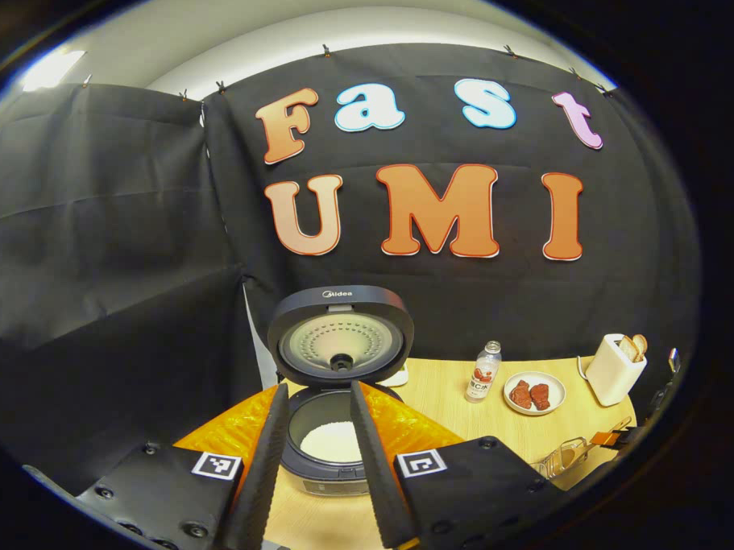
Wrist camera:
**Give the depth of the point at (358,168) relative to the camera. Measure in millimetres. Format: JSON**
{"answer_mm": 764}

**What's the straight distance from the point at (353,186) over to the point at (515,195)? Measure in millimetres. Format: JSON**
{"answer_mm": 504}

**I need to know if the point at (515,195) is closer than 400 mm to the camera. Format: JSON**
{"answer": false}

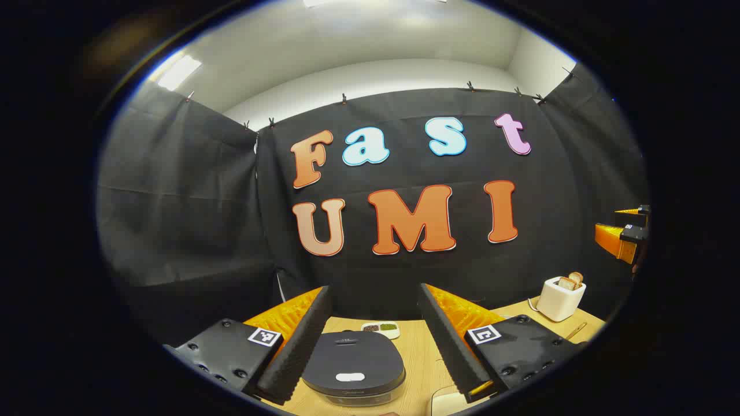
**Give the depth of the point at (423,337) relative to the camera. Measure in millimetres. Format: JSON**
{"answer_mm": 531}

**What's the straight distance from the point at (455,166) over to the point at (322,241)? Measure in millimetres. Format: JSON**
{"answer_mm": 743}

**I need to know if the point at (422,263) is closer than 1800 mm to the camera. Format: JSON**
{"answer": true}

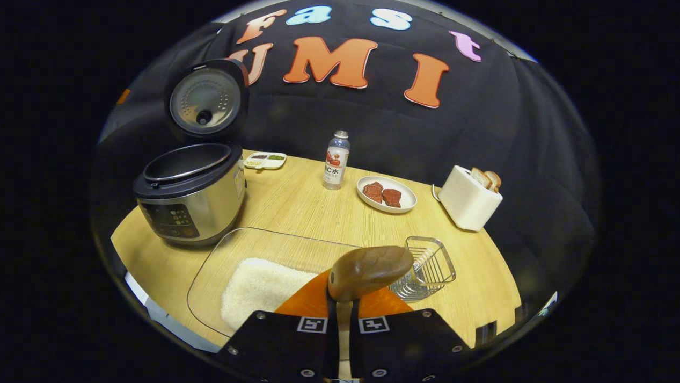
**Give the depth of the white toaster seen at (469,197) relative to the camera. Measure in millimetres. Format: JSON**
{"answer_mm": 398}

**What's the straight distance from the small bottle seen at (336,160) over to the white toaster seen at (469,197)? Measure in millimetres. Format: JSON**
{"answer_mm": 411}

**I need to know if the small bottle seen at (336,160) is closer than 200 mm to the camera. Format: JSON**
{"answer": false}

